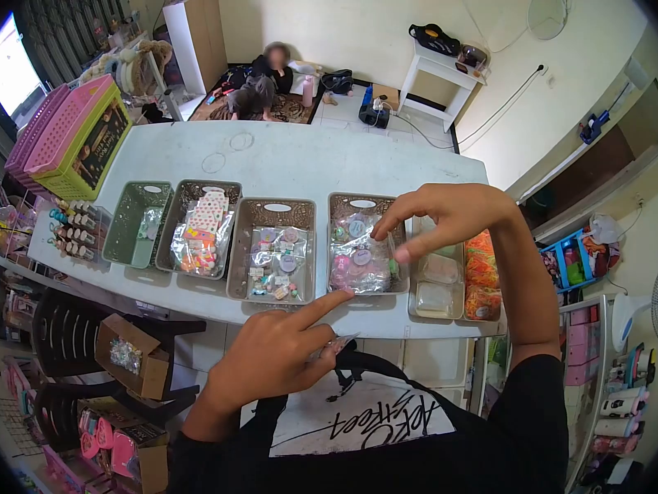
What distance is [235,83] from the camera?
183.0 centimetres

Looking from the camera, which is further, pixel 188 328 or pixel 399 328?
pixel 188 328

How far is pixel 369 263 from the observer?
344mm

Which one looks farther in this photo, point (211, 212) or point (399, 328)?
point (399, 328)

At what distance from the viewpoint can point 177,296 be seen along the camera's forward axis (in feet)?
1.133

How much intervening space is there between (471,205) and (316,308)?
194mm

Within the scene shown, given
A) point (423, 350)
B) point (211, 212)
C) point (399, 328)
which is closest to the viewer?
point (211, 212)

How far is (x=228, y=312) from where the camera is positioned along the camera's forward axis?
351mm

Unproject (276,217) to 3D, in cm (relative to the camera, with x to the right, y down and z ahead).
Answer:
(-7.8, -4.4, 37.0)

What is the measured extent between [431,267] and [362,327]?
0.456 ft

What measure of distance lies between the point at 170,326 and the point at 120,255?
2.589 feet

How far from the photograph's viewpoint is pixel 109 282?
33.3 cm

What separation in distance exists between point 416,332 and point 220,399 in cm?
29.7

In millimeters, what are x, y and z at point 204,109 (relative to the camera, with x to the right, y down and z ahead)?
(-1108, -1220, 1815)

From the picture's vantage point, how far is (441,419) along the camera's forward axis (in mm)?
208

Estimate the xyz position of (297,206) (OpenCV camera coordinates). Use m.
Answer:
(-0.044, -0.056, 0.347)

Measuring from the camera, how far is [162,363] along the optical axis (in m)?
0.715

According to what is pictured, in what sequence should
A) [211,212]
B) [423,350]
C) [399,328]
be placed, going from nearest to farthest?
[211,212], [399,328], [423,350]

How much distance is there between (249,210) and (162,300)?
20.9 centimetres

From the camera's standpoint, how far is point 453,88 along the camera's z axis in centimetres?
177.7

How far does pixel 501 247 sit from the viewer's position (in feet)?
0.818

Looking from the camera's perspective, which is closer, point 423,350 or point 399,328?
point 399,328

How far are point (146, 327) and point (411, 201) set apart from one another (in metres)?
1.111
